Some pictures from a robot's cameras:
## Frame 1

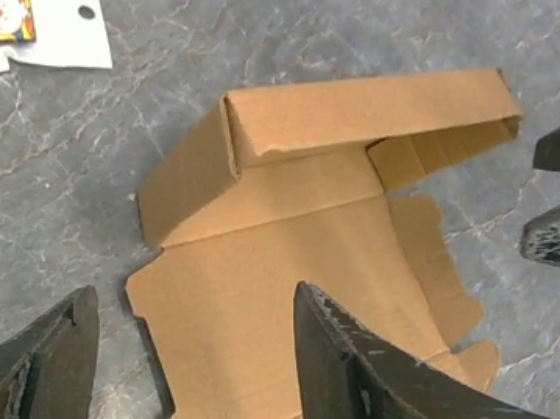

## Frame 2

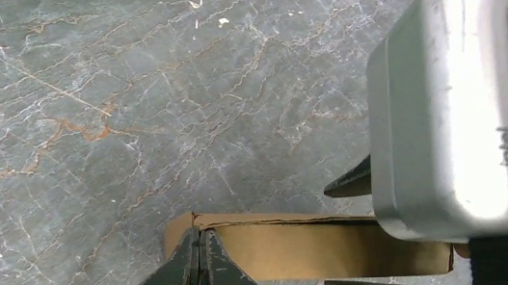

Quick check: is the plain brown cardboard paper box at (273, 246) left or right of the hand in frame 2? right
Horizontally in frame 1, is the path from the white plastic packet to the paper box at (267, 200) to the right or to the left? right
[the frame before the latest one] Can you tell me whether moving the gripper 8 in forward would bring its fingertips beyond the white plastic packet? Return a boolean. true
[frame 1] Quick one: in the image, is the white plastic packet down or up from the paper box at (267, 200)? up
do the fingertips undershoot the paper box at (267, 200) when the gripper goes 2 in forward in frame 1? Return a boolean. true
